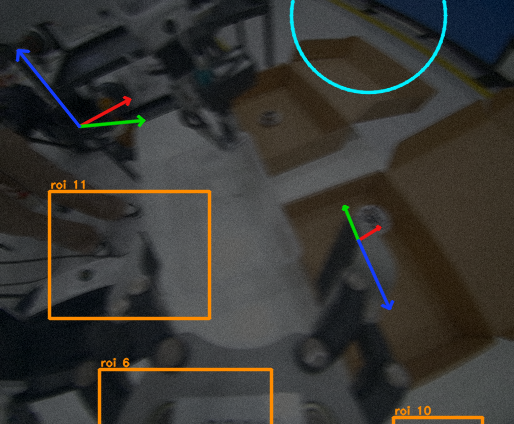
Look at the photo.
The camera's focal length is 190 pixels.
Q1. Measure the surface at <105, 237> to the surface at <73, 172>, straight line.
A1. 0.739 m.

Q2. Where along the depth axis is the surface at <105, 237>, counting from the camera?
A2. 1.235 m.

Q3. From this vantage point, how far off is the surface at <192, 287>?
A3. 0.338 m.

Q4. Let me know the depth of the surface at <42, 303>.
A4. 0.659 m.

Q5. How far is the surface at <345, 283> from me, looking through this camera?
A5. 0.075 m.

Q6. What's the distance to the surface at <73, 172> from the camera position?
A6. 1.498 m.

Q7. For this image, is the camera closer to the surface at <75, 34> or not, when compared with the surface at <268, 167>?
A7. No.

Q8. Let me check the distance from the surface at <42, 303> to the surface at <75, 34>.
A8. 1.542 m.

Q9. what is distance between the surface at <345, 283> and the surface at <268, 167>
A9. 0.390 m.

